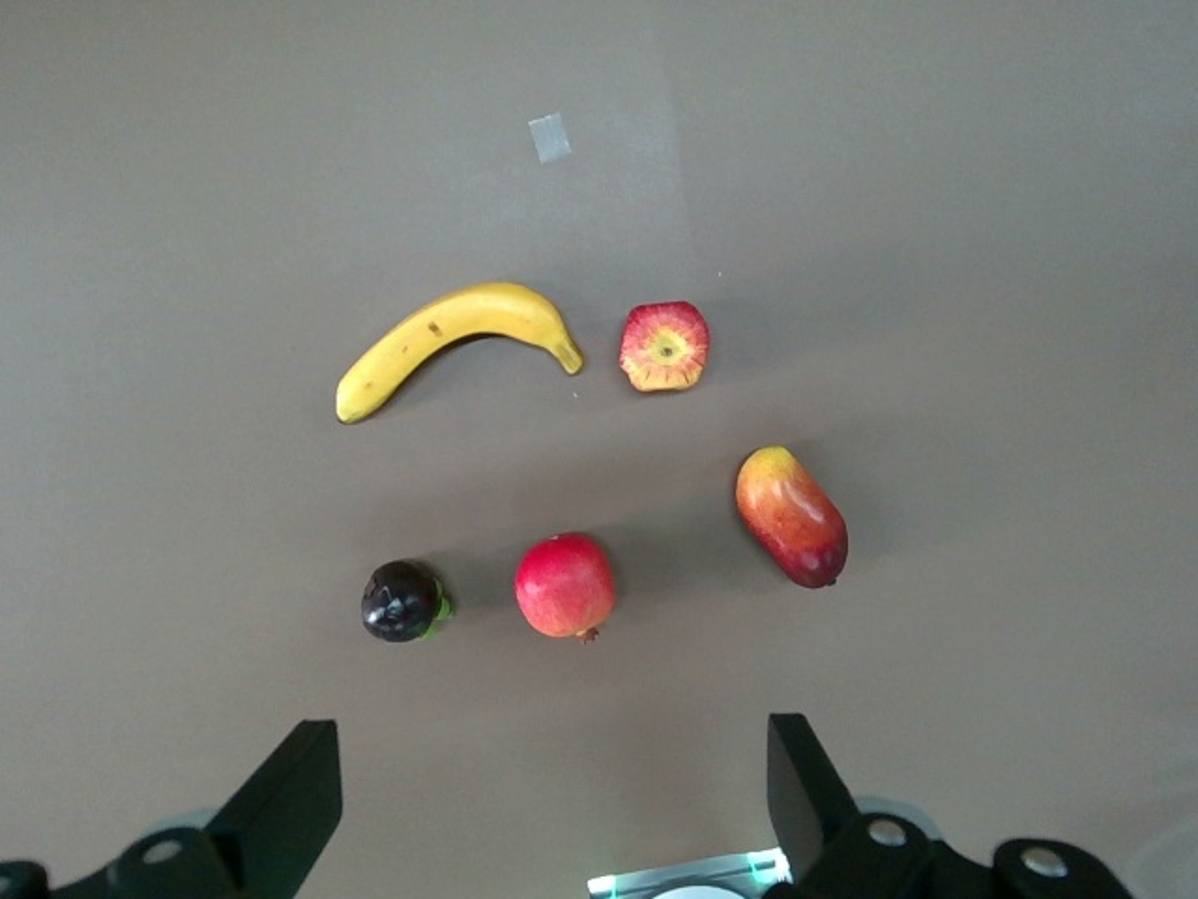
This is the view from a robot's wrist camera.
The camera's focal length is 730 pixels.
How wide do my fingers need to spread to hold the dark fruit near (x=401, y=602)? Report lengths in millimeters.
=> 62 millimeters
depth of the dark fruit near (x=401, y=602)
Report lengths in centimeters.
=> 55.2 centimeters
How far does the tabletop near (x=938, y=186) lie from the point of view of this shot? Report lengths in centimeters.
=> 54.4 centimeters
